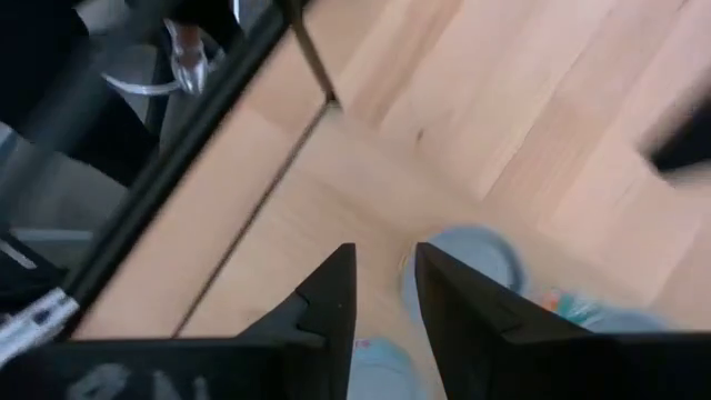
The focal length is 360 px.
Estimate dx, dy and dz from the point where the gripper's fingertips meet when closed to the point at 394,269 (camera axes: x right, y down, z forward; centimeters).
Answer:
(1.5, 2.4, 10.7)

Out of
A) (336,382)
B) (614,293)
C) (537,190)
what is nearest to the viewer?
(336,382)

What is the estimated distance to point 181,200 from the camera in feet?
0.88

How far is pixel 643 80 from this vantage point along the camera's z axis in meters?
0.27

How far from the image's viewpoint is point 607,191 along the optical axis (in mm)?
261

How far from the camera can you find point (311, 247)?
0.22m

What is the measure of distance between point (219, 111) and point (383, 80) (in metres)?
0.12

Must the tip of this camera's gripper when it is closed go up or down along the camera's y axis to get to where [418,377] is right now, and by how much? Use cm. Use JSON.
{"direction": "down", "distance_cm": 8.7}

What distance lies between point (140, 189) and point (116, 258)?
2.13 inches

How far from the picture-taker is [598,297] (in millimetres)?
214

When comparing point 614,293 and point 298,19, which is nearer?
point 614,293

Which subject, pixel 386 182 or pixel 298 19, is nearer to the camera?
pixel 386 182

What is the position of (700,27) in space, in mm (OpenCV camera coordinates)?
(259, -127, 266)

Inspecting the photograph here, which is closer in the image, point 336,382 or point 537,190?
point 336,382

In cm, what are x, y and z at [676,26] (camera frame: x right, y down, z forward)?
(24.2, -12.9, 26.7)

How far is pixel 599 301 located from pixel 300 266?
18.0cm

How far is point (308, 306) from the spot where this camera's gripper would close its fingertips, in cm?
4.7

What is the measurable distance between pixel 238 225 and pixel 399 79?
0.16 m

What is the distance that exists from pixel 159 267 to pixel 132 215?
4.3 centimetres

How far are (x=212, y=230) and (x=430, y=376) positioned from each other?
0.584ft

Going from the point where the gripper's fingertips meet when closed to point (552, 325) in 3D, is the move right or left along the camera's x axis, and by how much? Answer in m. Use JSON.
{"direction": "right", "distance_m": 0.023}

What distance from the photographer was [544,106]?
0.872ft

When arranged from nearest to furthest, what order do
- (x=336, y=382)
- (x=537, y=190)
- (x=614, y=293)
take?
(x=336, y=382) → (x=614, y=293) → (x=537, y=190)

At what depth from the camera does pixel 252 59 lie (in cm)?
26.9

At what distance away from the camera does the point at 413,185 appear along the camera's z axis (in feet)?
0.72

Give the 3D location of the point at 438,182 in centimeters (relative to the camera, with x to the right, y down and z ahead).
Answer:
(5.2, -0.9, 21.9)

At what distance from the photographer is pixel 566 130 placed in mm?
264
